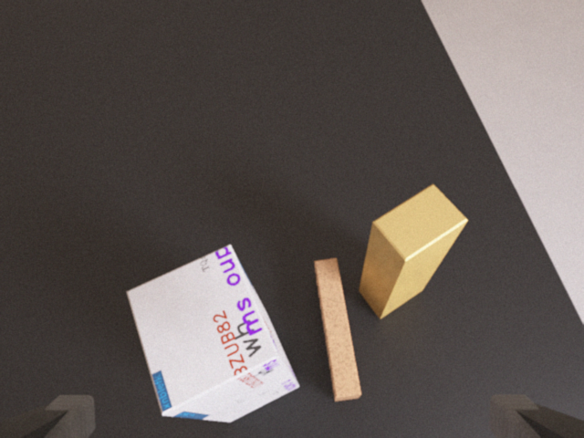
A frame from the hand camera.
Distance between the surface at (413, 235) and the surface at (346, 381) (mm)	101
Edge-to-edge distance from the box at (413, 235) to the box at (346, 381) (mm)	14
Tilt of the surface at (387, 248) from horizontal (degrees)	90
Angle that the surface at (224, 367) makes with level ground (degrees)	0
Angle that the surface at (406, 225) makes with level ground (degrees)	0
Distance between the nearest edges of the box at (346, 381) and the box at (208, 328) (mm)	21
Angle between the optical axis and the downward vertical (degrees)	27
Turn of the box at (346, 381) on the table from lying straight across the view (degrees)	83
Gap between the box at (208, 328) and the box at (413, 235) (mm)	65
